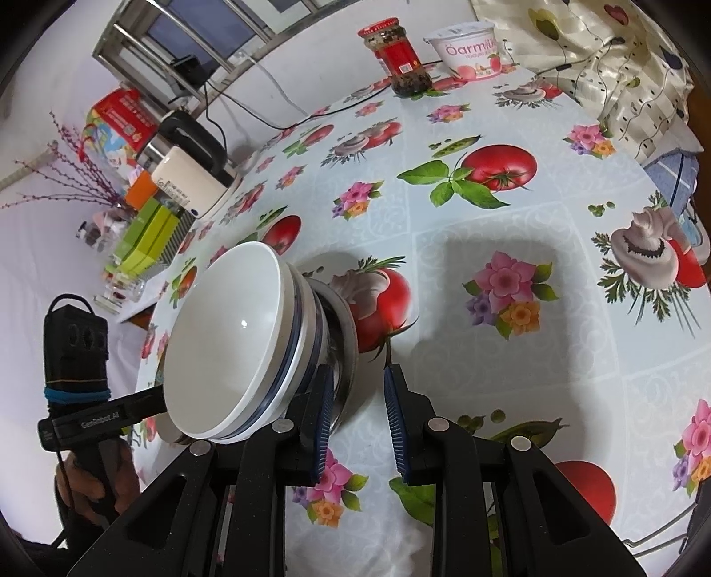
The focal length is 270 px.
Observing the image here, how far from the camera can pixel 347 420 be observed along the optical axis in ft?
0.54

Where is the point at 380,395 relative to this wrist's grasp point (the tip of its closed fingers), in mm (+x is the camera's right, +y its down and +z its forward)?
(14, 21, 31)

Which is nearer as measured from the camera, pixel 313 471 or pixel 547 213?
pixel 313 471

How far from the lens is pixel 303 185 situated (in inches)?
13.30

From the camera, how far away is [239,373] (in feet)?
0.57

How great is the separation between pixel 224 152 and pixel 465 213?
48.3 centimetres

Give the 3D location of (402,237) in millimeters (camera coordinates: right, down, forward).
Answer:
(37, -50, 207)

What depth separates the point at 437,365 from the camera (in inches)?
5.91

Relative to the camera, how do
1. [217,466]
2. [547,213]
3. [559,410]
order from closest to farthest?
[217,466]
[559,410]
[547,213]

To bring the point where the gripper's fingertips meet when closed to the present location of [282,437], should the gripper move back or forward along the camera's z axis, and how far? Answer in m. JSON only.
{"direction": "back", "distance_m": 0.058}

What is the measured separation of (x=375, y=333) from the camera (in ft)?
0.60

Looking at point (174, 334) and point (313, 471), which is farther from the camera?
point (174, 334)

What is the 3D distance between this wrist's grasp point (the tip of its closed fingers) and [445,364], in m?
0.05

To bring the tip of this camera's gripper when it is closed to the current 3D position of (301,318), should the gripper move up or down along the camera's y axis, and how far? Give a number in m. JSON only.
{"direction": "up", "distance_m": 0.029}

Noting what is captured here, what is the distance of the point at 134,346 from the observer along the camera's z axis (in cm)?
95.5

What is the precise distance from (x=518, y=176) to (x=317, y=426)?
220 millimetres

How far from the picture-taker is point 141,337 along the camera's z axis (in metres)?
0.99

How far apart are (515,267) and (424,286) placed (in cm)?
6.2

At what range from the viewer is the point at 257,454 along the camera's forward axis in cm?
6.3

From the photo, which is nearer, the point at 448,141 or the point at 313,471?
the point at 313,471

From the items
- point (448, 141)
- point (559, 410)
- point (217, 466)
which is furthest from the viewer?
point (448, 141)

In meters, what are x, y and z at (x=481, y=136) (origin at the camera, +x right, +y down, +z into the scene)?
(0.125, -0.163, 0.213)

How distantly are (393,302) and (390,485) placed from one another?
0.390 ft

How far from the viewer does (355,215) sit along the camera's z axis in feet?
0.82

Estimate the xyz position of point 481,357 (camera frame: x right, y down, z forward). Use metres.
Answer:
(0.070, 0.031, 0.138)

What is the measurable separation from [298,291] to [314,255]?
0.14 metres

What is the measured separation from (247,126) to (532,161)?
0.77 meters
